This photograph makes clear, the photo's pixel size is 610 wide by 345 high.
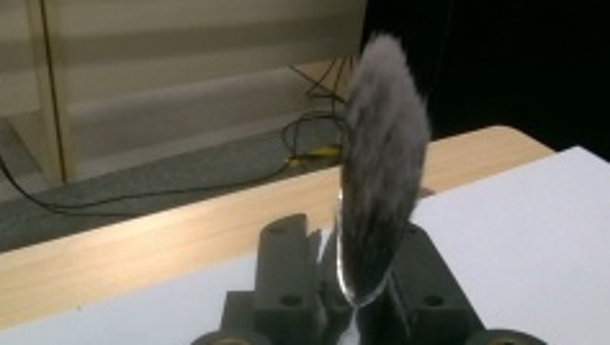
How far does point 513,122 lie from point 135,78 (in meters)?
0.997

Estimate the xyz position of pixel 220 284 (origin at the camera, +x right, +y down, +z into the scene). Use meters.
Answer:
(-0.062, 0.081, 0.397)

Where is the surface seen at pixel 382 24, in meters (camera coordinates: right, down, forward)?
(0.191, -0.366, 1.438)

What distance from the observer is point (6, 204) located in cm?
147.7

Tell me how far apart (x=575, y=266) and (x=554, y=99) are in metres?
0.894

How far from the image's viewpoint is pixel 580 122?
123.0cm

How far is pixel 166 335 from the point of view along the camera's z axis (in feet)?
1.143

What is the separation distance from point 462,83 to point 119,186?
1.006 metres

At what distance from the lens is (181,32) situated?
1571 mm

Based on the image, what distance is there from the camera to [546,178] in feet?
2.013

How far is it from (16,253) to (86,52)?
1.116 metres

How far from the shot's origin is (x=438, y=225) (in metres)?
0.507

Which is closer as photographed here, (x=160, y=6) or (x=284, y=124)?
(x=160, y=6)

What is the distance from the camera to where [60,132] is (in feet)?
4.769

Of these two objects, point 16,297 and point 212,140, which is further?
point 212,140

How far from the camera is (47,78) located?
136.6cm

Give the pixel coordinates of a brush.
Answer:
(377, 194)

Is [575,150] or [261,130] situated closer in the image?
[575,150]
